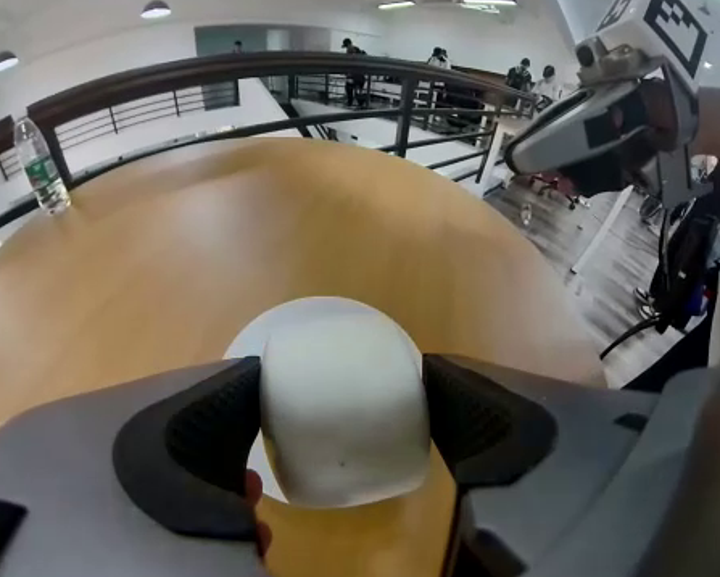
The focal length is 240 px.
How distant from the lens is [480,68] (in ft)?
13.360

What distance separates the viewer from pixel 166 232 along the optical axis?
261mm

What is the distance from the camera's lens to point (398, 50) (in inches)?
191.04

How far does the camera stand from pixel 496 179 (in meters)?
2.164

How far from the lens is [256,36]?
3.336 m

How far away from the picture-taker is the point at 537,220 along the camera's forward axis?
191.4 cm

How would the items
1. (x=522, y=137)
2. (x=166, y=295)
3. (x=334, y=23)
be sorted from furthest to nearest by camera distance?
(x=334, y=23) → (x=166, y=295) → (x=522, y=137)

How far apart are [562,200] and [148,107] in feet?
25.571

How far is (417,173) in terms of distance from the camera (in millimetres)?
446

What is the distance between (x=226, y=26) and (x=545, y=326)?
22.575ft

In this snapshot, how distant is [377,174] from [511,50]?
6674 mm

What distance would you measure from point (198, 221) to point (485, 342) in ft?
1.212

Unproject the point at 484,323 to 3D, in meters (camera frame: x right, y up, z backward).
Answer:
(0.120, -0.037, -0.229)

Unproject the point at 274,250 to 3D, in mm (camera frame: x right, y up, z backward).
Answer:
(-97, 41, -262)

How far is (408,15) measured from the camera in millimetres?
3982

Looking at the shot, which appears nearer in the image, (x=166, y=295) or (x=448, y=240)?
(x=166, y=295)

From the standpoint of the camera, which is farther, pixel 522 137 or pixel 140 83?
pixel 140 83
